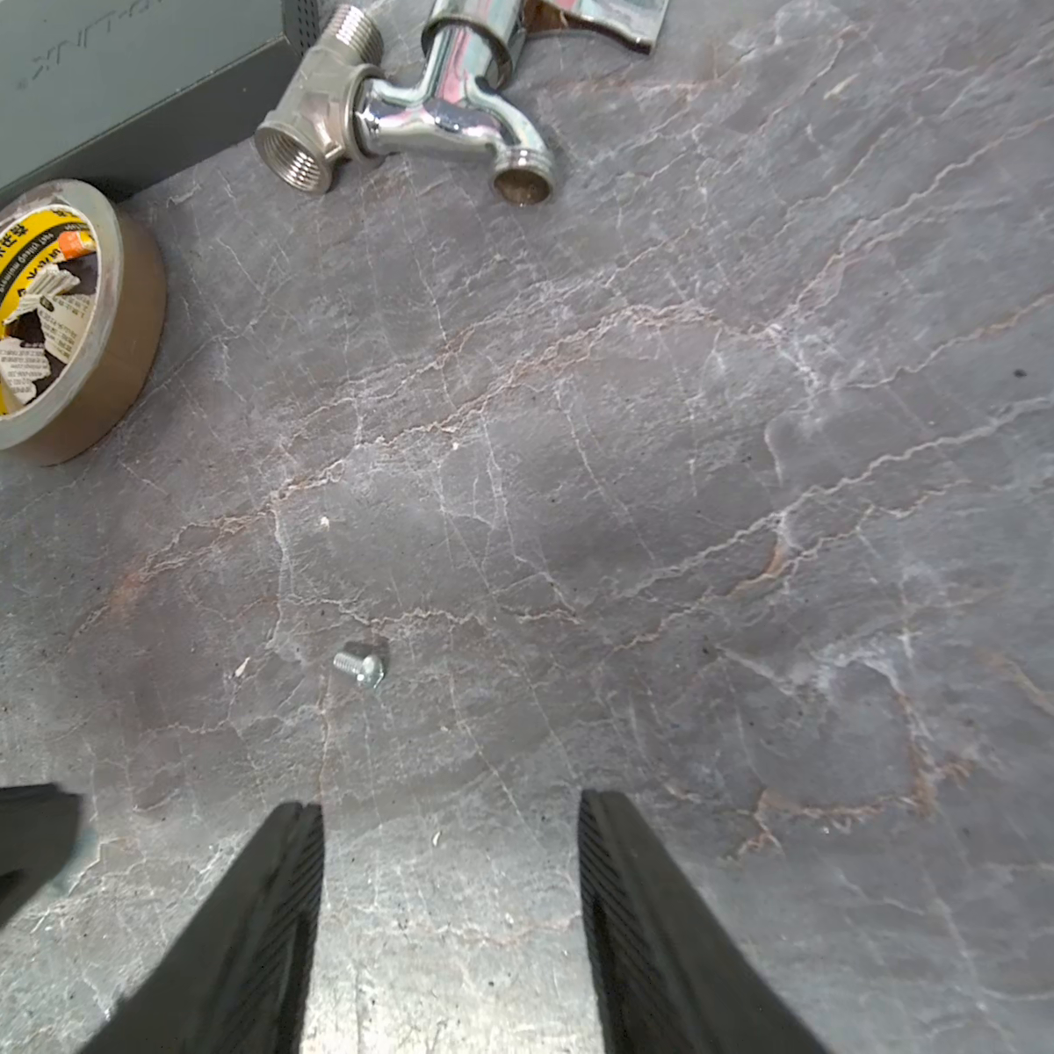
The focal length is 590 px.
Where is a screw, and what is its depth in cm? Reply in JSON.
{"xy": [365, 667], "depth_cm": 16.0}
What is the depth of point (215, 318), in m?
0.213
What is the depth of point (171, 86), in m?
0.211
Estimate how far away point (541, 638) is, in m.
0.150
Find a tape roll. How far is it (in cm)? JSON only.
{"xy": [43, 429], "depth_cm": 20.5}
